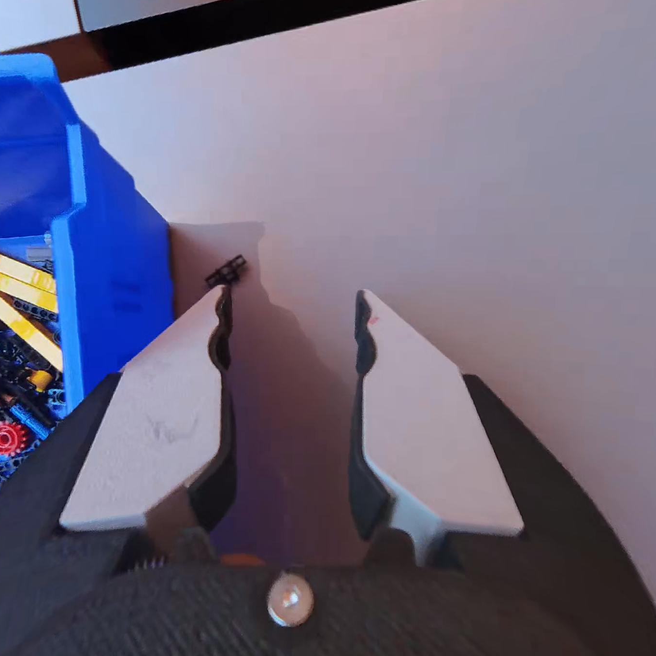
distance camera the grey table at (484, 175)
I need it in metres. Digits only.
0.189

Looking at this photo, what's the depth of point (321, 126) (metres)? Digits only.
0.185

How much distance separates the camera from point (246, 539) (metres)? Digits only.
0.189

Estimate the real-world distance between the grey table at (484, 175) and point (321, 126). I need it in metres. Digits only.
0.080

